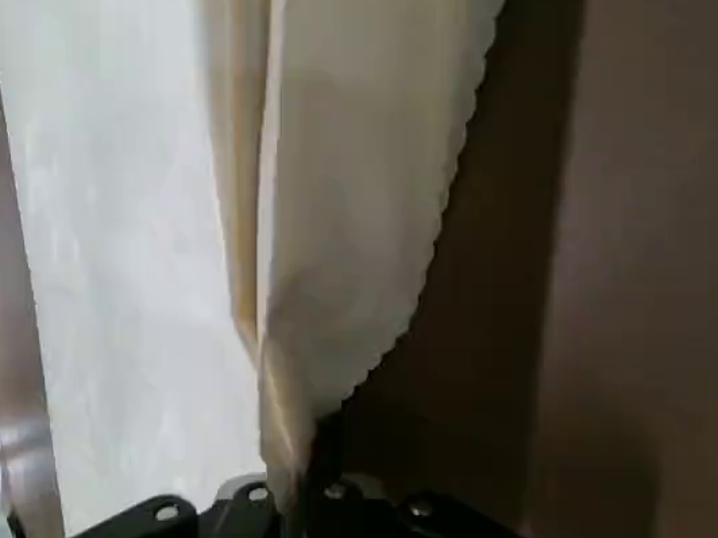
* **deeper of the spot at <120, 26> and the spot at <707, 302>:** The spot at <120, 26>.
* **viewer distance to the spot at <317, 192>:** 11.8 cm.
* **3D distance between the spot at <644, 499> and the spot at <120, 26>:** 23.4 cm.
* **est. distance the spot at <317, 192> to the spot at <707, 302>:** 7.7 cm.
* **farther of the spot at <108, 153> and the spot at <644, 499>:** The spot at <108, 153>.
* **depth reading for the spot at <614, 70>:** 9.1 cm.
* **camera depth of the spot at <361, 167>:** 11.6 cm.
